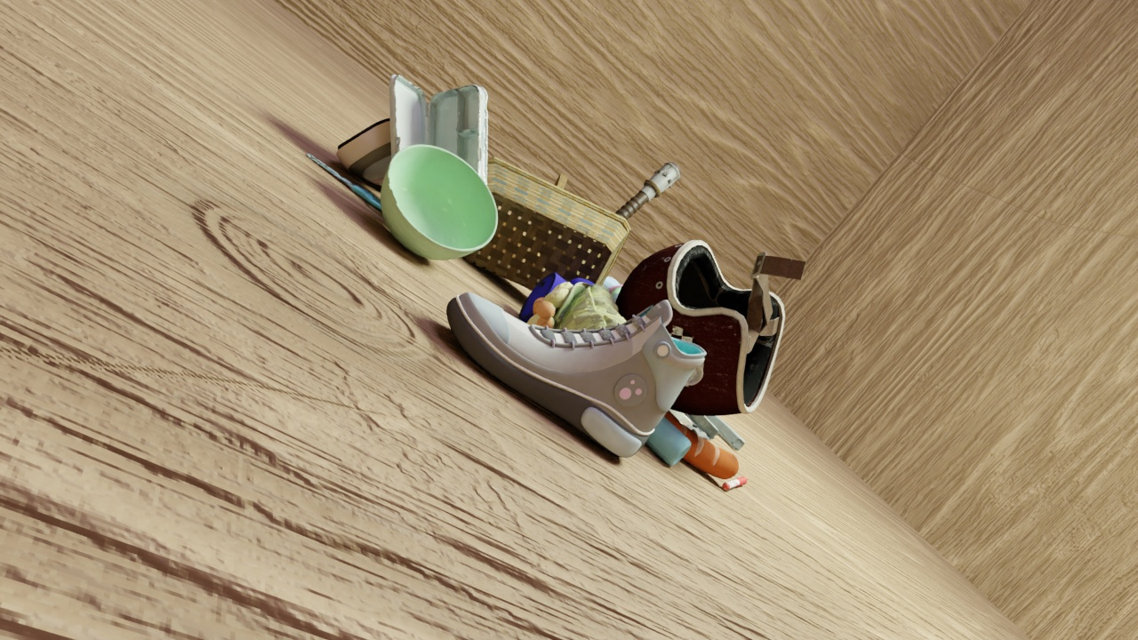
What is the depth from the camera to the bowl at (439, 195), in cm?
100.4
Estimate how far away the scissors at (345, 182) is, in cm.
105.4
